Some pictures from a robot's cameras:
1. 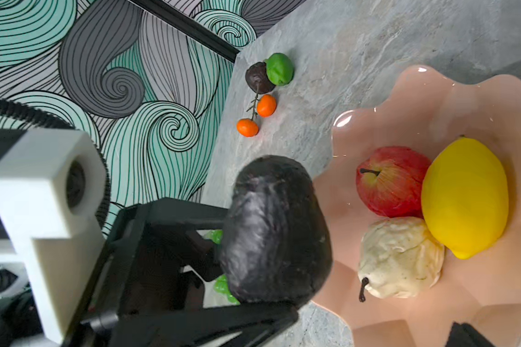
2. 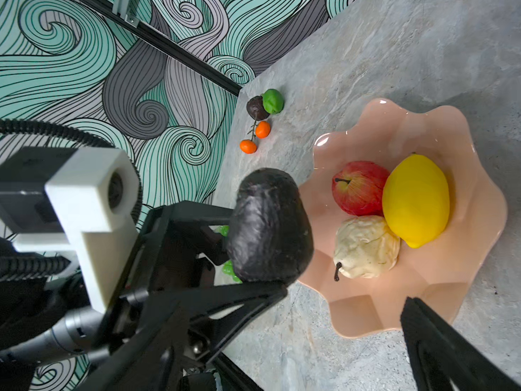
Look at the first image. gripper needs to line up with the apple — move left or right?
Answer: right
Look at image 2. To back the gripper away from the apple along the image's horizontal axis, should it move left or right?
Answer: left
